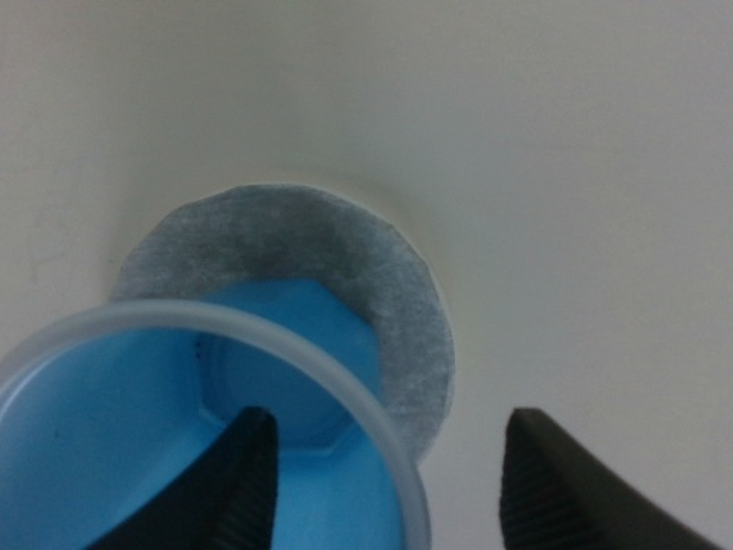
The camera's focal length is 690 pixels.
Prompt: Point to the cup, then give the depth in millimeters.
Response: (92,436), 157 mm

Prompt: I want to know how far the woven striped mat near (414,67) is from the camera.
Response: not visible

